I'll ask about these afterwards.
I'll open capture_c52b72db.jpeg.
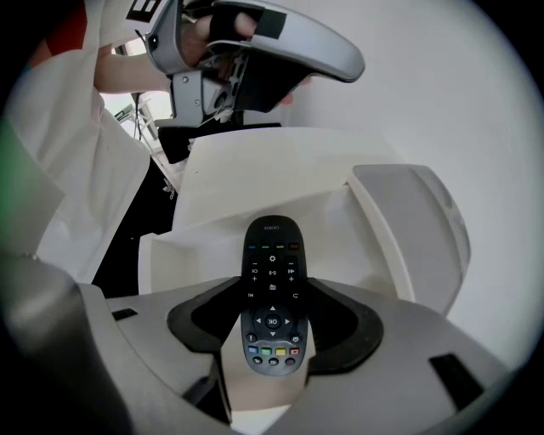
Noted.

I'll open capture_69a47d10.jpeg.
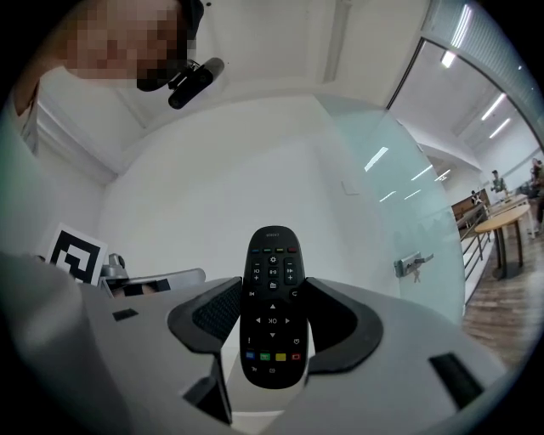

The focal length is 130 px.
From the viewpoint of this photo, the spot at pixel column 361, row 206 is 60 cm away.
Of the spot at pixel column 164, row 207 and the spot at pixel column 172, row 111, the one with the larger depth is the spot at pixel column 172, row 111.
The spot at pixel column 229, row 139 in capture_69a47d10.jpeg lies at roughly 78 cm from the camera.
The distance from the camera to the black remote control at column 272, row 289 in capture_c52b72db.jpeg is 9 cm.
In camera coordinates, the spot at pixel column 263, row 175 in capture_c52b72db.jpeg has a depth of 22 cm.
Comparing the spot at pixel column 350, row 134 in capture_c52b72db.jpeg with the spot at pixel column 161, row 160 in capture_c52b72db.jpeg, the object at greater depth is the spot at pixel column 161, row 160 in capture_c52b72db.jpeg.
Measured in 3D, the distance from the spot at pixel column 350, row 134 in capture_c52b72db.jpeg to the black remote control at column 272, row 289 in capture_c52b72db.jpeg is 45 cm.
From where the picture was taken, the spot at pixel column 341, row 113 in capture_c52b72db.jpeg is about 52 cm away.
